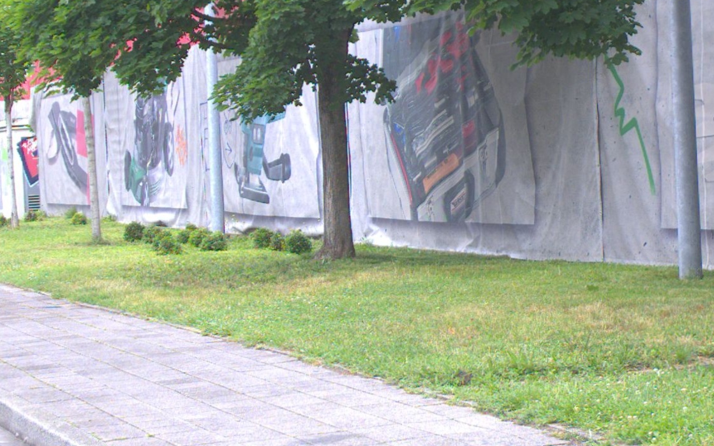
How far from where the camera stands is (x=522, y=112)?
82.4ft

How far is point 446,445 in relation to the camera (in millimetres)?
11019

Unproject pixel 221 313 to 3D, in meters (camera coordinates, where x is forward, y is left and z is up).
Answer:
(19.52, 1.21, -0.80)

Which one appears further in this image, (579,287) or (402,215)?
(402,215)

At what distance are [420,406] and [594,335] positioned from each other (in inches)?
102

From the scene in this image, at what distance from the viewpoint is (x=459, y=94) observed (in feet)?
89.1

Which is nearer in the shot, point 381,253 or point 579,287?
point 579,287

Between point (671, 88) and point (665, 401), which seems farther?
point (671, 88)

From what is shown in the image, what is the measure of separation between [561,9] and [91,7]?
9.47 metres

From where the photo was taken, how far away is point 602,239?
23.2 metres

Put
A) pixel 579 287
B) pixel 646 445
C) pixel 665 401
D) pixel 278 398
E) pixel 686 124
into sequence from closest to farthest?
pixel 646 445 → pixel 665 401 → pixel 278 398 → pixel 579 287 → pixel 686 124

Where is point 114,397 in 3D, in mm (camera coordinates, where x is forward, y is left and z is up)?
(14122, 1564, -1121)

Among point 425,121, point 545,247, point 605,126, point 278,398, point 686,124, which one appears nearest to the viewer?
point 278,398

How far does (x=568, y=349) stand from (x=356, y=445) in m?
3.15

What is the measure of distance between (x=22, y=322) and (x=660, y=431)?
11590 mm

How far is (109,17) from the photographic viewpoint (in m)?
24.1

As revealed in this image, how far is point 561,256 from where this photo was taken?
24.3 metres

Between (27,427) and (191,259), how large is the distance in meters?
15.1

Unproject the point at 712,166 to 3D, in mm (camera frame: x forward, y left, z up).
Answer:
(19305, -3144, 498)

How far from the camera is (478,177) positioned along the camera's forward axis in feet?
87.6

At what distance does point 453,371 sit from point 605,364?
0.94 meters

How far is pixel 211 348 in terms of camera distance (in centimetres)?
1707

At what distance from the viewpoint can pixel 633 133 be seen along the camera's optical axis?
2263 centimetres
